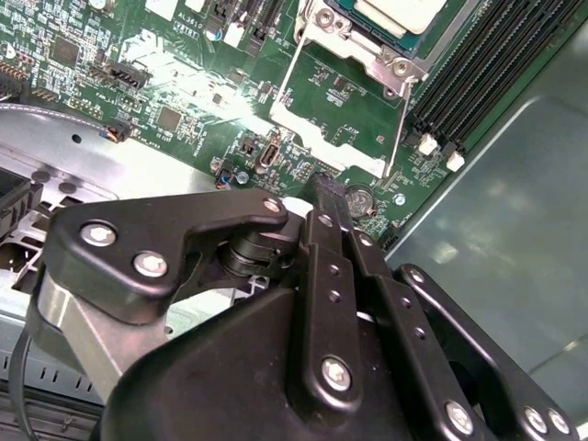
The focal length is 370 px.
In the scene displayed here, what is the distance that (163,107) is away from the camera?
0.658ft

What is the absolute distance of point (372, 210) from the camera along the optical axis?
9.13 inches

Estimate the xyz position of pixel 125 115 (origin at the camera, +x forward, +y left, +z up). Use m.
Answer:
(0.203, 0.094, 0.057)

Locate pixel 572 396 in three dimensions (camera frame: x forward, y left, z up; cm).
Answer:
(12.0, -9.4, -6.0)

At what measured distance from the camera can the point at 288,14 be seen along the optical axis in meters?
0.176

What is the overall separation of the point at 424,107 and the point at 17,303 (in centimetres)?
23.1

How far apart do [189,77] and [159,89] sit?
0.018m

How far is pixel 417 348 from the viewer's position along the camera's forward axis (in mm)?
81

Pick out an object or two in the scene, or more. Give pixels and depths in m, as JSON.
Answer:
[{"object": "thin metal rod", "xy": [401, 120], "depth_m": 0.203}, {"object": "cpu cover", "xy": [331, 148], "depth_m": 0.156}, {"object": "round coin battery", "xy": [358, 195], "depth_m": 0.226}]

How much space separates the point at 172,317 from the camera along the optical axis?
175mm

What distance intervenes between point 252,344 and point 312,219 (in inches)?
2.41

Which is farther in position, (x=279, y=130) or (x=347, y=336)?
(x=279, y=130)

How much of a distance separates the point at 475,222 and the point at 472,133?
5.4 cm

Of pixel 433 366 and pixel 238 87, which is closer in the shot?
pixel 433 366

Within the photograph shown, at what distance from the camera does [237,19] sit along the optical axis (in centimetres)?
16.6

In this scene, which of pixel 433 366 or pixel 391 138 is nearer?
pixel 433 366

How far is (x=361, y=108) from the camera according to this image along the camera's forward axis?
202 mm

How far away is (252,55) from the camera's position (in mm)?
171
